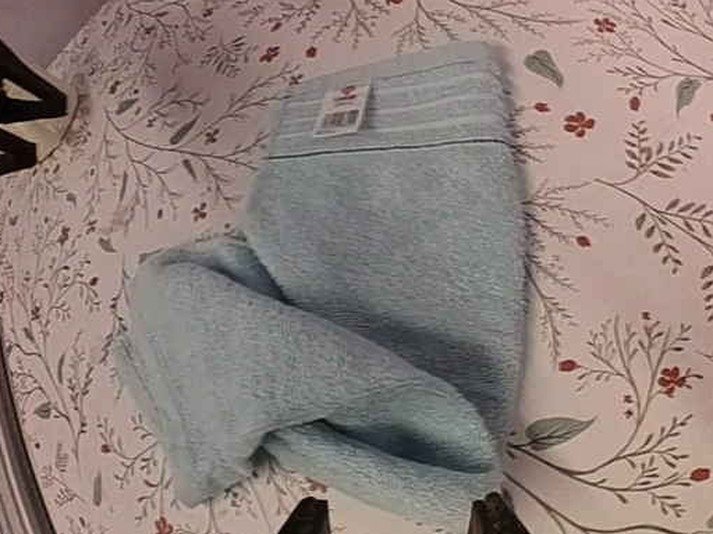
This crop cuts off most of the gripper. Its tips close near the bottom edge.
1. gripper has to go left to reach the towel at x=346, y=340? Reply YES or NO.
YES
2. Report the white tag's offset above or below the gripper's aim line in the end effector's frame. (in mm) Positive means down.
-59
3. What distance along the pointing axis separates the jaws from the towel at x=346, y=340, in mm?
102
4. which way to nudge the arm for the white tag, left or right
left
